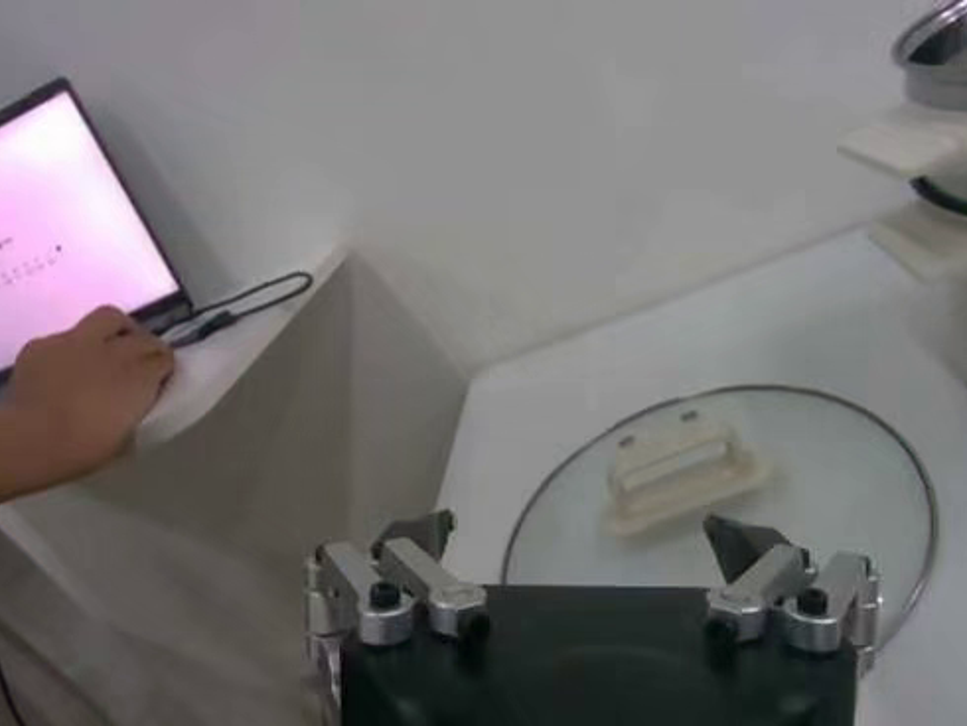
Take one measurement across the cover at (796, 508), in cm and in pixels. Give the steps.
Real span ≈ 27.3 cm
Edges: (555, 469), (937, 532)
Apparent span = √((937 - 555)² + (532 - 469)²) = 387 px
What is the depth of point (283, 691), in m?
1.048
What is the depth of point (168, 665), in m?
1.024
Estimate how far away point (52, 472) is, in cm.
38.4
